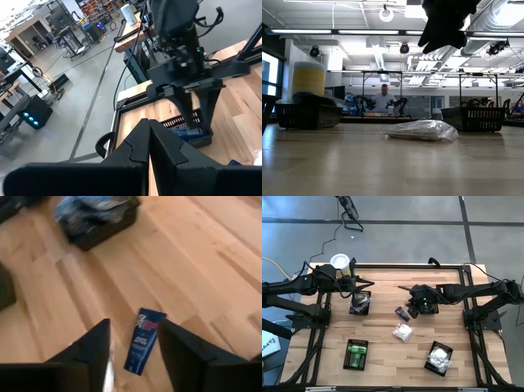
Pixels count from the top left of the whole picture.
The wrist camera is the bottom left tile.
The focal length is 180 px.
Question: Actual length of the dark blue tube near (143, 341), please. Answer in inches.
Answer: 4.0 in

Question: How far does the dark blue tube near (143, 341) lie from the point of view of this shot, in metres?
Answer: 0.266 m

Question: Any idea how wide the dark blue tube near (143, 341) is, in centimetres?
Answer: 3.5 cm

